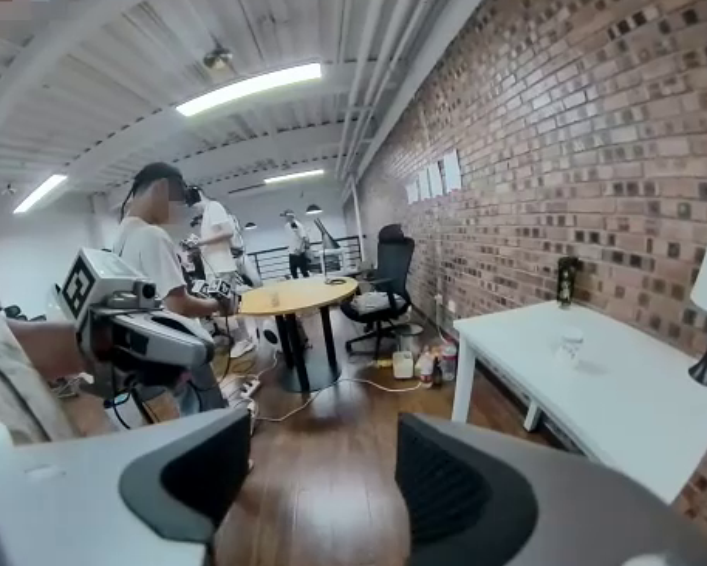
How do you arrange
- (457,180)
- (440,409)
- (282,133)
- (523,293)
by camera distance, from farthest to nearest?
(282,133)
(457,180)
(440,409)
(523,293)

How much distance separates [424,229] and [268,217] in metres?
3.646

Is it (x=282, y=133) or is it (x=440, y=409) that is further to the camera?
(x=282, y=133)

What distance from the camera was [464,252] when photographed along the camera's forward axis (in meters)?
1.797

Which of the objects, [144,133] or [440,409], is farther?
[144,133]

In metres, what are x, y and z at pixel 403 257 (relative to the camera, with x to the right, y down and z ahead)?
(0.444, -0.229, 2.085)

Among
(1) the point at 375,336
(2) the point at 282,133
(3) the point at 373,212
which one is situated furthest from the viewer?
(3) the point at 373,212

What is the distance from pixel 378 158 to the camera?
11.545 ft

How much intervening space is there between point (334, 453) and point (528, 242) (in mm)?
1608

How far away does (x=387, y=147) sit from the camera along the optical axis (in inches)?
119.22

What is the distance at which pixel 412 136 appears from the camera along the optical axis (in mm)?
2227

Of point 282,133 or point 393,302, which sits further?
point 282,133

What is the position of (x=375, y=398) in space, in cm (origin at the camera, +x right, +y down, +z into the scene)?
(17.3, 85.1, 161.5)

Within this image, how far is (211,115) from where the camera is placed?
1.937 m

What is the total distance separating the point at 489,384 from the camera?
5.214 ft

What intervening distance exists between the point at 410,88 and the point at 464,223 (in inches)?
57.55

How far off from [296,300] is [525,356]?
4.332 feet

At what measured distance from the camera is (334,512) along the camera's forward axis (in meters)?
0.816

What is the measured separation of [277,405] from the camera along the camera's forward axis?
62.95 inches

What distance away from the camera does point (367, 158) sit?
160.71 inches

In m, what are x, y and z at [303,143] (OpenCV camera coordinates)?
(-0.775, -2.339, 3.530)

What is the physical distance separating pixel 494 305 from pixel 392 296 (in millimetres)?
778

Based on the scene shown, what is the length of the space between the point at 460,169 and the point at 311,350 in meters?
2.172
